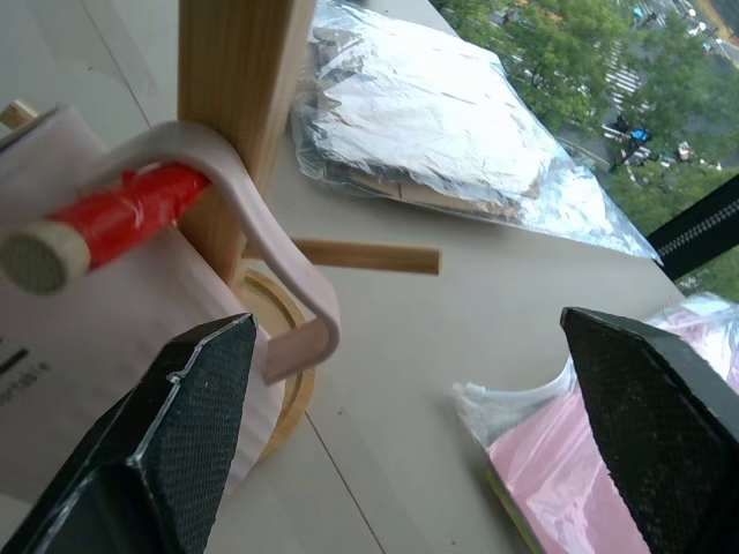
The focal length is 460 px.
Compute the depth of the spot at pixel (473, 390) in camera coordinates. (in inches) It's about 11.1 in away.
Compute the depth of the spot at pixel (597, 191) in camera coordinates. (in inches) It's about 18.2 in away.
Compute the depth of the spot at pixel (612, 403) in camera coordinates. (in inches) It's about 3.2 in away.
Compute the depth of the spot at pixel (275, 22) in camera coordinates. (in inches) It's about 3.4 in away.
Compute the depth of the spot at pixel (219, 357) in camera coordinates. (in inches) It's about 3.2 in away.
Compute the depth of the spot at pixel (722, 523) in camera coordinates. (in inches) It's about 2.4 in away.
